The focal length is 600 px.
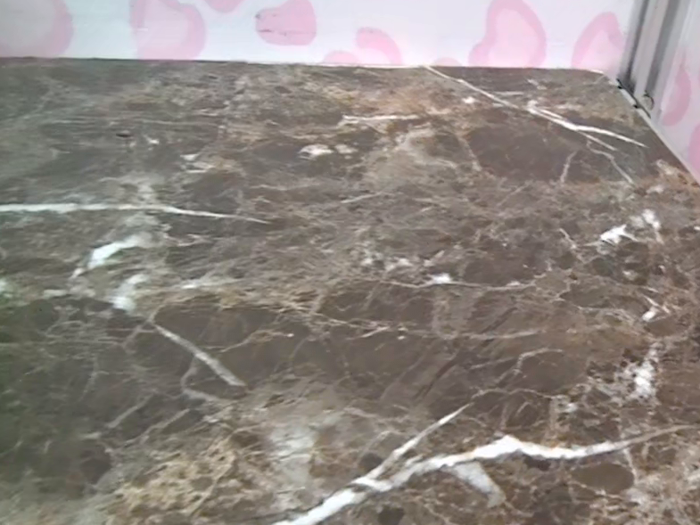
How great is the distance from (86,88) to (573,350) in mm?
289

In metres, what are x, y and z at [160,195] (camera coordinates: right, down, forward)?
(-0.076, -0.025, 0.310)

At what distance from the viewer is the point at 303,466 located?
19.7 cm

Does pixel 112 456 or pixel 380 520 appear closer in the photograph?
pixel 380 520

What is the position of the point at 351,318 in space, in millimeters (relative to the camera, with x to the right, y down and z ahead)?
(3, 21, 246)

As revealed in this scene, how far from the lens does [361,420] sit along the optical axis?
20.9cm

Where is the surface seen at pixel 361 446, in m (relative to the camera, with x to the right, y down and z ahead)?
(0.004, 0.057, 0.201)

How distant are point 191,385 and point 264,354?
0.082ft

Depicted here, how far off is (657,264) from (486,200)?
0.298ft

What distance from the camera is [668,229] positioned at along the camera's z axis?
28.5 centimetres

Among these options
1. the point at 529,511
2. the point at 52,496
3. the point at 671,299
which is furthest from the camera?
the point at 671,299

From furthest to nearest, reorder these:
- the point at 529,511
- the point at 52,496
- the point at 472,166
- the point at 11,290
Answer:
the point at 472,166 → the point at 11,290 → the point at 52,496 → the point at 529,511

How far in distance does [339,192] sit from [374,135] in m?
0.06

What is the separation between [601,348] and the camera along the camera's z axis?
0.738 ft

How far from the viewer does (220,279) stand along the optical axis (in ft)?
0.87

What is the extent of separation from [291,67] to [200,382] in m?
0.24

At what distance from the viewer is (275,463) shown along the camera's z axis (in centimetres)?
19.9

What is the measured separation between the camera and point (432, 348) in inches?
9.10

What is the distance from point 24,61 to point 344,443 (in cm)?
29.9

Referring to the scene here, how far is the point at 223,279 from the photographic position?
0.872 ft

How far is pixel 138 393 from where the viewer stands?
0.23 metres

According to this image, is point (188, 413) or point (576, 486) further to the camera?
point (188, 413)
